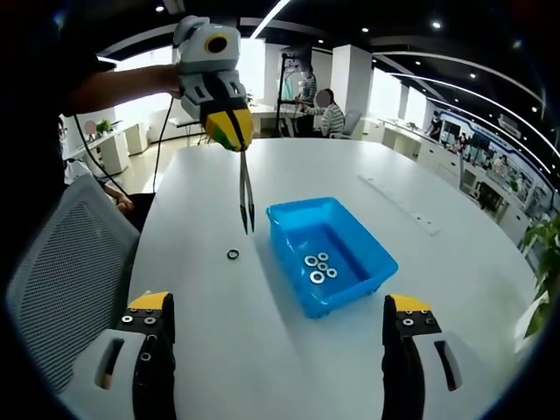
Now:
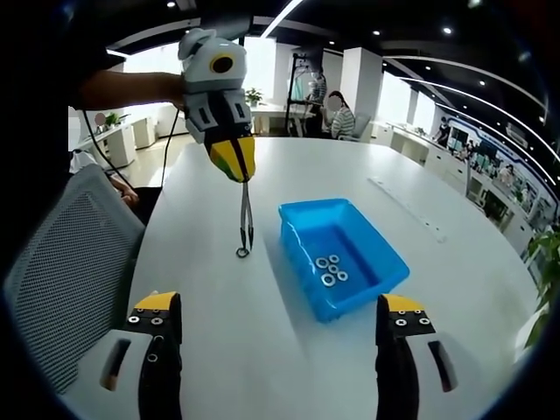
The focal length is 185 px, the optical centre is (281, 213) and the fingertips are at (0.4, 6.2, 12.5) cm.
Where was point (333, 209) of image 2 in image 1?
[321, 208]
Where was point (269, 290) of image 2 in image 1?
[259, 289]
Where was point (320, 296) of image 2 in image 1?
[310, 293]
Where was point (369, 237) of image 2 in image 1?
[357, 234]
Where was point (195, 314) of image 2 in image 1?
[190, 317]
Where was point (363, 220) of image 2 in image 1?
[351, 218]
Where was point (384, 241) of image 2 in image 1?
[372, 238]
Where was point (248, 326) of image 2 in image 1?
[241, 325]
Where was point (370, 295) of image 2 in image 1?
[360, 290]
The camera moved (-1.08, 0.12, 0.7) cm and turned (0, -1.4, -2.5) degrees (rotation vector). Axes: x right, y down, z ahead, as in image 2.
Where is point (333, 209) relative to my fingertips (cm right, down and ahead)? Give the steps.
Match in image 1: (321, 208)
Lens distortion: small
With the camera's turn undone = (321, 208) rotated by (0, 1.4, 2.5) degrees = (326, 210)
Shift in x = 326 - 333 = -7 px, too small to triangulate
Depth ≈ 29.8 cm
Right of the camera ≈ 8.7 cm
Down from the camera ≈ -0.7 cm
Offset = (right, down, depth) - fingertips = (8.7, -0.7, 29.8) - (0.4, 6.2, 12.5) = (8.3, -6.9, 17.3) cm
Between the fingers? no
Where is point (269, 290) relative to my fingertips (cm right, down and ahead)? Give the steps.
Match in image 1: (259, 289)
Lens distortion: small
With the camera's turn undone = (259, 289) rotated by (0, 1.4, 2.5) degrees = (260, 288)
Shift in x = 260 - 269 = -9 px, too small to triangulate
Depth ≈ 21.1 cm
Right of the camera ≈ -1.5 cm
Down from the camera ≈ 9.2 cm
Offset = (right, down, depth) - fingertips = (-1.5, 9.2, 21.1) - (0.4, 6.2, 12.5) = (-1.9, 3.0, 8.6) cm
Between the fingers? no
